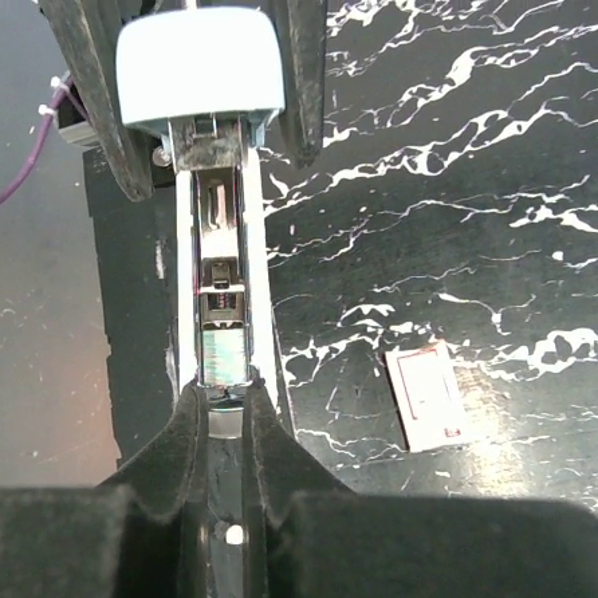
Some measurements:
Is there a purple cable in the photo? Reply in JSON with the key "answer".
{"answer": "yes"}
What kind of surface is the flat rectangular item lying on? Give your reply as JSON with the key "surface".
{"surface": "black marble-look surface with white veins"}
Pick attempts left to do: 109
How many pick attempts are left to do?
109 pick attempts
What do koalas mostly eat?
Koalas mostly eat eucalyptus leaves.
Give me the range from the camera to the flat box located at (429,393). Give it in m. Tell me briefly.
Its depth is about 0.341m.
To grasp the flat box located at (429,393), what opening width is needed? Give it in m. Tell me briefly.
It measures about 0.040m.
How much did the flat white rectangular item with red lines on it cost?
The photo doesn't show what it cost, so I can't tell.
